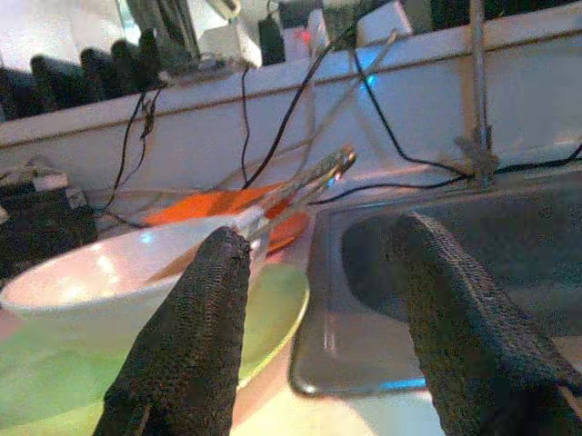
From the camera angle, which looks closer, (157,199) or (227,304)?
(227,304)

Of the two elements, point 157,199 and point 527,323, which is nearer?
point 527,323

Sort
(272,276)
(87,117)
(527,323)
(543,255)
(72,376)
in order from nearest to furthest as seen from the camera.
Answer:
(527,323) < (72,376) < (272,276) < (543,255) < (87,117)

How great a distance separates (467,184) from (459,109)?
118 millimetres

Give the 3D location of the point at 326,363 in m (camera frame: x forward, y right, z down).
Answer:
(0.212, 0.019, 0.083)

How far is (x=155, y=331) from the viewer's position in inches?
2.58

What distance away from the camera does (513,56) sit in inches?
21.10

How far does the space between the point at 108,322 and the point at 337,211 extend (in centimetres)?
41.3

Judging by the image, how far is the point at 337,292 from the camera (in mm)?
303

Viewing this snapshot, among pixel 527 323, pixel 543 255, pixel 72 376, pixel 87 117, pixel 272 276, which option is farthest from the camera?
pixel 87 117

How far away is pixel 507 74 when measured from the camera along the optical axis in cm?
54.5

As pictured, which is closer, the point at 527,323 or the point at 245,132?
the point at 527,323

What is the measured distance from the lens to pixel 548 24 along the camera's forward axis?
19.82 inches

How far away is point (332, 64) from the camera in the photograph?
0.560m

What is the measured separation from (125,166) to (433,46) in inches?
21.45

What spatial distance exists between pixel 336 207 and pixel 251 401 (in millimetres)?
402

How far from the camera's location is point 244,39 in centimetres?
61.1

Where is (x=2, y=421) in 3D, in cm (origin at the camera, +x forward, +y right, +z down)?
(18.6, -14.8, 10.2)

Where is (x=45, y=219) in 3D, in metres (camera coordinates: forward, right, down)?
(0.575, -0.392, -0.002)

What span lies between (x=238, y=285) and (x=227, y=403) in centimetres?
2.6

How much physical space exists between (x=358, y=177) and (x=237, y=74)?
10.07 inches

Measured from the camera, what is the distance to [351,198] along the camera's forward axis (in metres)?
0.606

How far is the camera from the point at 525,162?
58.5 centimetres
